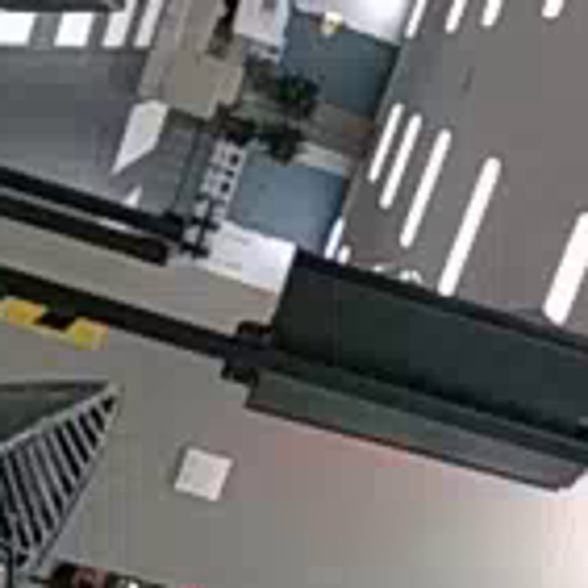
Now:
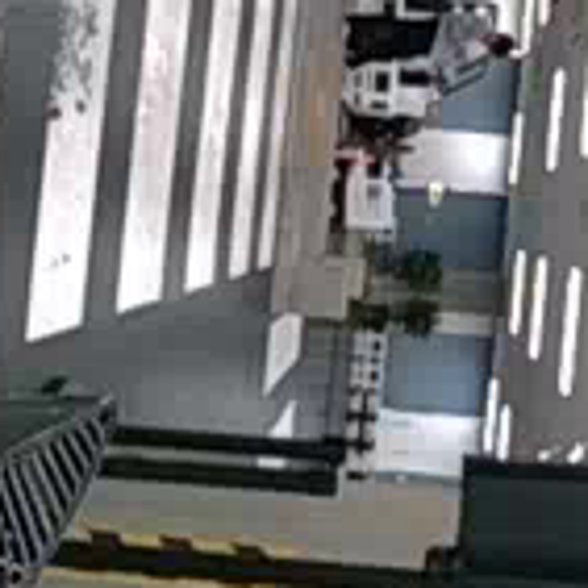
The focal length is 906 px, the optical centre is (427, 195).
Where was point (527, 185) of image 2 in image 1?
[422, 40]
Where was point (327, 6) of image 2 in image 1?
out of view
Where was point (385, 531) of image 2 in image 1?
[205, 302]
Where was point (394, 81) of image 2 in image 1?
out of view
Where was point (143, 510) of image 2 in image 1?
out of view
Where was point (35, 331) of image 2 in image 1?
out of view
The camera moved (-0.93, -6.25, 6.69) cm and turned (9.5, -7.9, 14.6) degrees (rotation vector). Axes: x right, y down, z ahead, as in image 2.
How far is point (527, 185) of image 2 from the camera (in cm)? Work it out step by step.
Same point in image 1: (422, 40)
Lens distortion: small
Without the rotation = (422, 40) rotated by (-9.5, 7.9, -14.6) degrees = (526, 180)
Parallax in y = 180 - 185 = -5 px, too small to triangulate
Depth ≈ 1104.8 cm
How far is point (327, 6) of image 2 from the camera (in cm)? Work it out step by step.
Same point in image 1: out of view, so can't triangulate
Depth ≈ 697.5 cm
